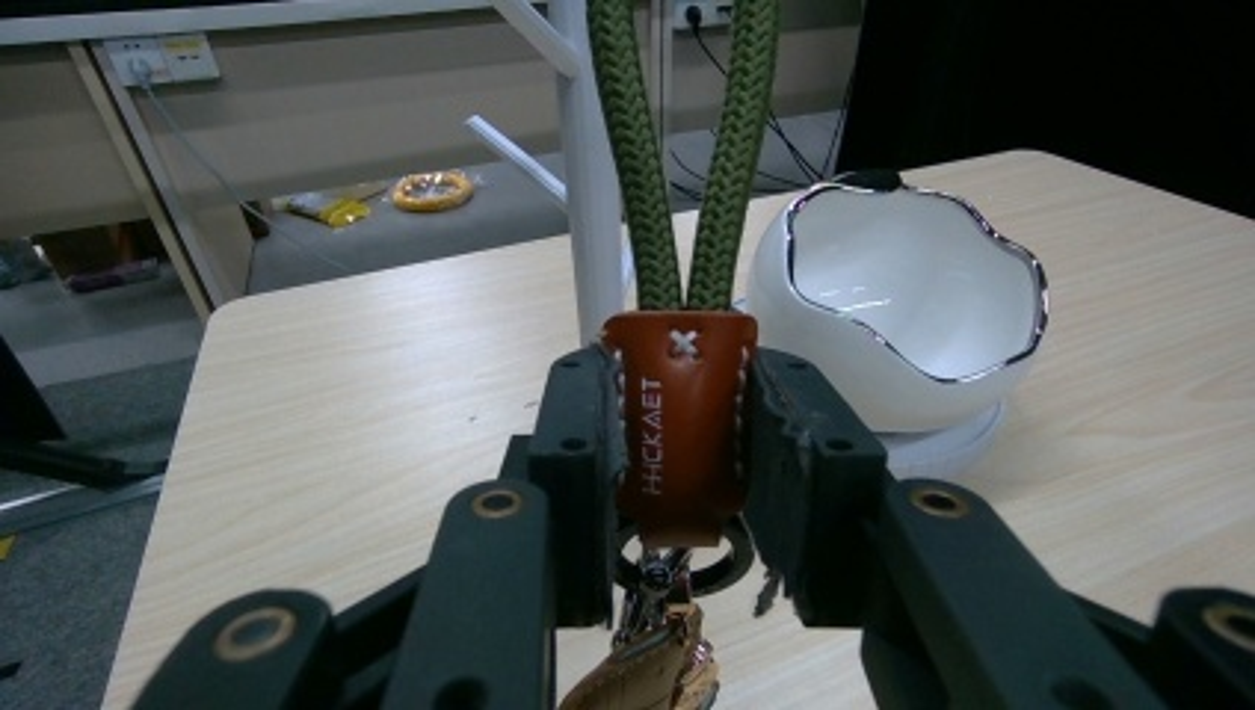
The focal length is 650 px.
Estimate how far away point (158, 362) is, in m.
1.407
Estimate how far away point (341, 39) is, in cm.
126.7
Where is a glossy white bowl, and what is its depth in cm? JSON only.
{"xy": [904, 318], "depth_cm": 35.5}
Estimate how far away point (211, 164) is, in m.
1.301
